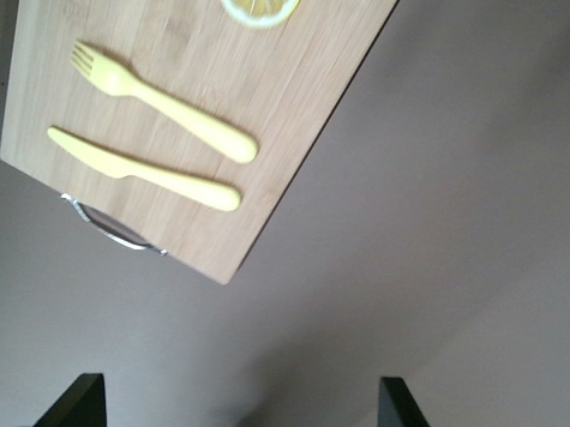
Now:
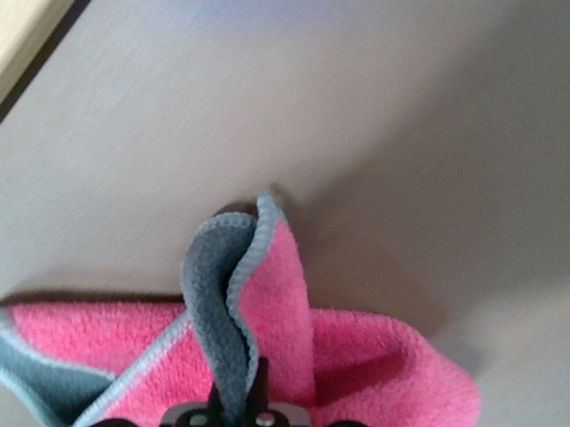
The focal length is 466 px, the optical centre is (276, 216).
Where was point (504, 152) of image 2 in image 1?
[532, 109]
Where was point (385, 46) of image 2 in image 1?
[465, 81]
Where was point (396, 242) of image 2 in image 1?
[494, 162]
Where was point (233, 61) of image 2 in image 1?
[403, 105]
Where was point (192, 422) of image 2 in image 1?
on the gripper
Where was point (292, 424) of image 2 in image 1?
on the gripper
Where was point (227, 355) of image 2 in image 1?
moved
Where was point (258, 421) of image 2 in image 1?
on the gripper
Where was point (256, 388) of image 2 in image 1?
on the gripper
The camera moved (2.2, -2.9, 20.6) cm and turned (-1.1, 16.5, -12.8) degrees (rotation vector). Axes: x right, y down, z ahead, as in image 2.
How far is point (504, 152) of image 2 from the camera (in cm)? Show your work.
Same point in image 1: (532, 109)
Lens distortion: small
Corrected for the turn = (532, 109) rotated by (1.1, -16.5, 12.8) degrees = (395, 151)
Parallax in x = 395 - 504 = -109 px
Pixels from centre = 395 - 276 = 119 px
Depth = (focal length * move right - pixels from centre * move ahead) / parallax = (466 * 2.2 - 119 * 20.6) / (-109) = (1025.2 - 2451.4) / (-109) = -1426.2 / (-109) = 13.1 cm
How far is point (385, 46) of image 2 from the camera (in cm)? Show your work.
Same point in image 1: (465, 81)
Lens distortion: small
Corrected for the turn = (465, 81) rotated by (1.1, -16.5, 12.8) degrees = (347, 110)
Parallax in y = 110 - 46 = 64 px
Pixels from centre = 110 - 216 = -106 px
Depth = (focal length * move down - pixels from centre * move ahead) / parallax = (466 * (-2.9) - (-106) * 20.6) / 64 = (-1351.4 - (-2183.6)) / 64 = 832.2 / 64 = 13.0 cm
